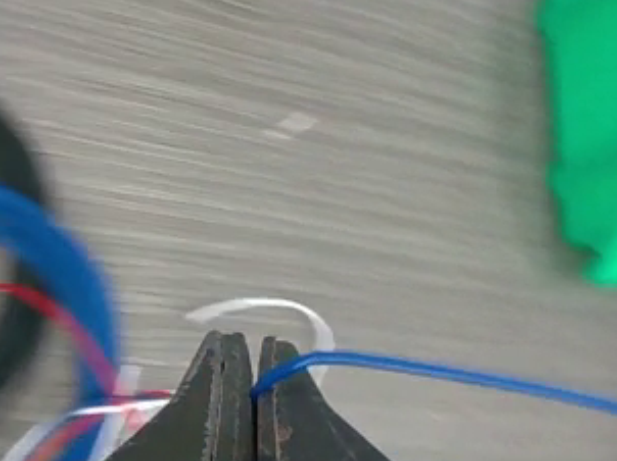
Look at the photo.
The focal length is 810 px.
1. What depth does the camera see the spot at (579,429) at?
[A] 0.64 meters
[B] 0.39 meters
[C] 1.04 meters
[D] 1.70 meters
B
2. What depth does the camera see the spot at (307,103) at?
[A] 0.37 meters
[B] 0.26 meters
A
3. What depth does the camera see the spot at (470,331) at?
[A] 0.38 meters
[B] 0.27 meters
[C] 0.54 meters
A
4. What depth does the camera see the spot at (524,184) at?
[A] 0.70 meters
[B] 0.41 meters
B
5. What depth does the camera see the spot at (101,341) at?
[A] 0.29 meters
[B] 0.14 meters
A
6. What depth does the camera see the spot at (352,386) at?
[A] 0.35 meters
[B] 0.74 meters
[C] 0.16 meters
A
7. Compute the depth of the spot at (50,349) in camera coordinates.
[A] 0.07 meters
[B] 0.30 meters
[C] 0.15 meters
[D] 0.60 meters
B
